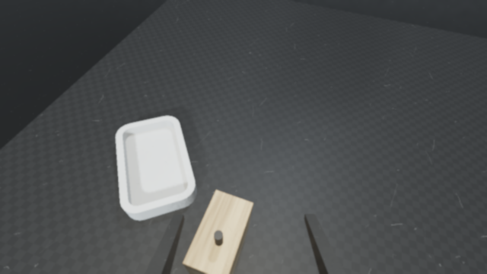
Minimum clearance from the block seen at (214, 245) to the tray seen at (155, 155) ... 0.04 m
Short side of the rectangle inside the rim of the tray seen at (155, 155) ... 0.07 m
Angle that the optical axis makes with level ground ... 53 deg
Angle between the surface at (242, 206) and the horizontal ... 0 deg
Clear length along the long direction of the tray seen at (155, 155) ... 0.12 m
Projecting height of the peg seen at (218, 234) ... 0.02 m
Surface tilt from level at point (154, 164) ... 0 deg
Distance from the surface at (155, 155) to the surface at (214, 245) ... 0.18 m
